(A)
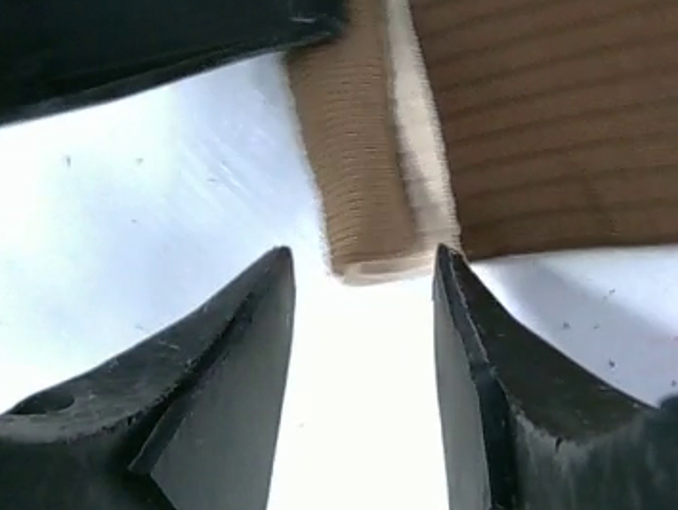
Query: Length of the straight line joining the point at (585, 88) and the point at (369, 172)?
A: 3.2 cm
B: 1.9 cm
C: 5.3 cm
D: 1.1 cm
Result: C: 5.3 cm
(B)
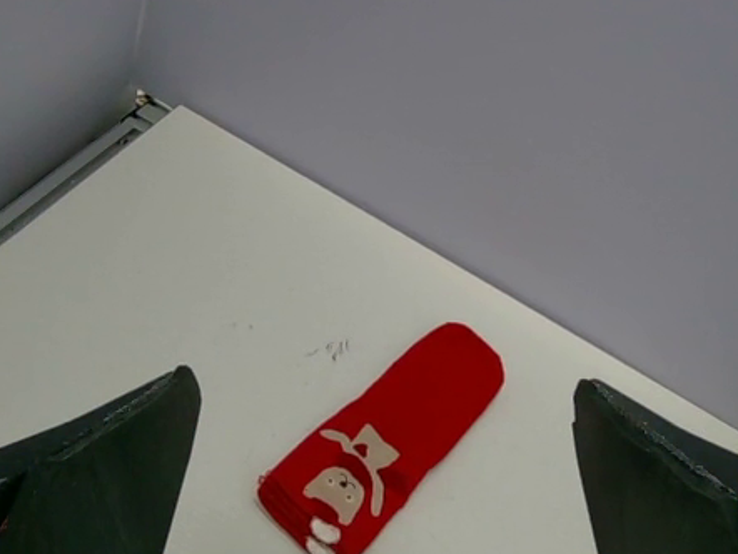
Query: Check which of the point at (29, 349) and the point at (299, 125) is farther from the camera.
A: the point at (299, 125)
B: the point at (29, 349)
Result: A: the point at (299, 125)
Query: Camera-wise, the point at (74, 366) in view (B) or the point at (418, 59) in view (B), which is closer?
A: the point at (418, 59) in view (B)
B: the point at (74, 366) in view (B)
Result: B: the point at (74, 366) in view (B)
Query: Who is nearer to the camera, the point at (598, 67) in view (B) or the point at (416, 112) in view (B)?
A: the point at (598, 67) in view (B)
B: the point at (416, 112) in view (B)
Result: A: the point at (598, 67) in view (B)
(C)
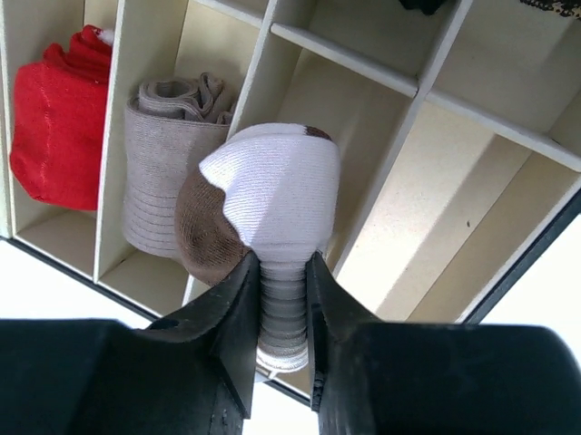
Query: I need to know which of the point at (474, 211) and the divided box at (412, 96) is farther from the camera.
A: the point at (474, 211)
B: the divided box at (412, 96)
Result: A: the point at (474, 211)
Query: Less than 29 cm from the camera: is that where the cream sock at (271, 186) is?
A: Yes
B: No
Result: A: Yes
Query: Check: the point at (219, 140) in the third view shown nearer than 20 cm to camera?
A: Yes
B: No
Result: A: Yes
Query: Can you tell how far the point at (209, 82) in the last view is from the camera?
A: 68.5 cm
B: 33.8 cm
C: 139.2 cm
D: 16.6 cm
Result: D: 16.6 cm
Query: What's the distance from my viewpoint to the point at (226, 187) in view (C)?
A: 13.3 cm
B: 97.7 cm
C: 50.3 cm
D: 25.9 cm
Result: A: 13.3 cm
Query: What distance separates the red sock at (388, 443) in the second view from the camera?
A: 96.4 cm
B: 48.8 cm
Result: B: 48.8 cm
